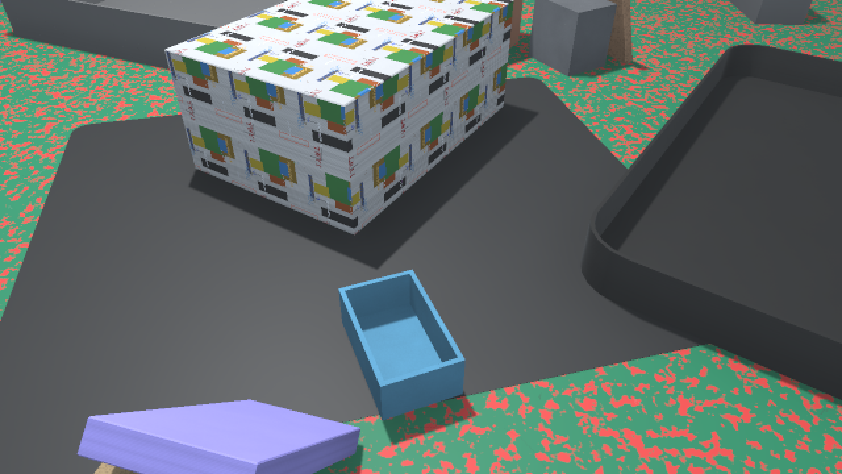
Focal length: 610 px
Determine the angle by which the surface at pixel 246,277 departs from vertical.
About 90°.
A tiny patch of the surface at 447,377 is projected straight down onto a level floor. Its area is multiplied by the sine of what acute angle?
About 0°.
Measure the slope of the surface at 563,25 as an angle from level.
About 90°.
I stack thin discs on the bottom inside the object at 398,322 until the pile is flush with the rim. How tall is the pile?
About 24 millimetres.
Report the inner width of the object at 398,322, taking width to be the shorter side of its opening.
About 39 millimetres.
